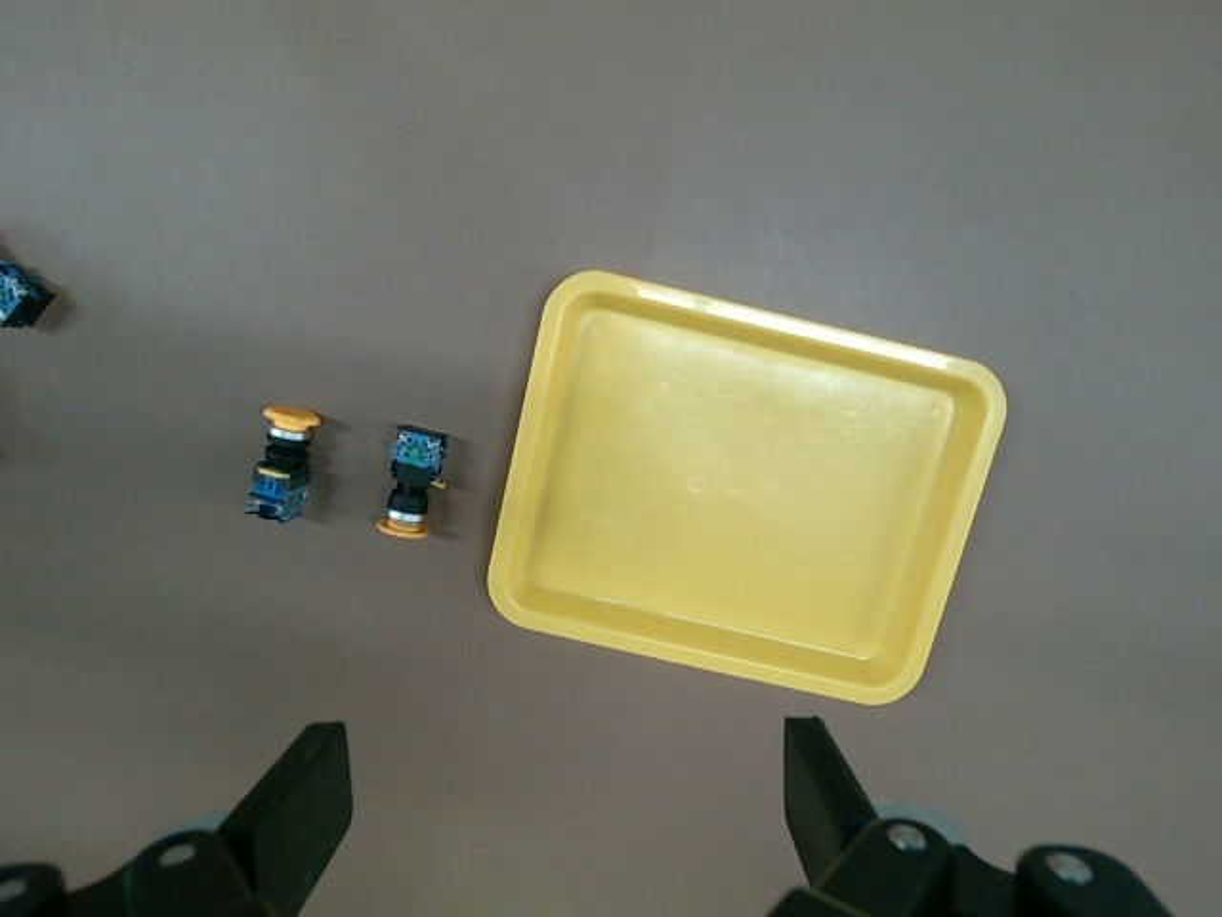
Q: Would a 20 cm slot accommodate the yellow tray widthwise?
A: No
Q: Checking: how far is the yellow-capped buttons at (289,467) from the yellow tray at (745,478), in centimetres?
A: 33.5
Q: Could you estimate how far the yellow tray is from the camera, in centimetres?
A: 55.5
